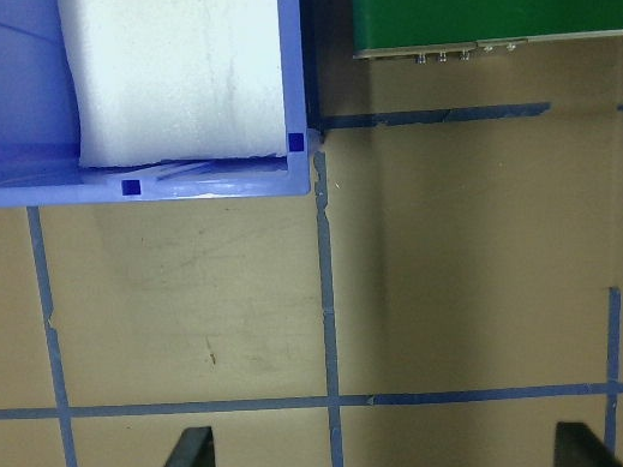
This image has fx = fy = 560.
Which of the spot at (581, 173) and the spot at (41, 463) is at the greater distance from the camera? spot at (41, 463)
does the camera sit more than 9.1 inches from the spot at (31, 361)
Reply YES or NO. YES
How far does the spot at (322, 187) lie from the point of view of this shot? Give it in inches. 17.9
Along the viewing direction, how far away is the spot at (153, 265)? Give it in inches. 18.8
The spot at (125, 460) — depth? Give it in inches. 20.1
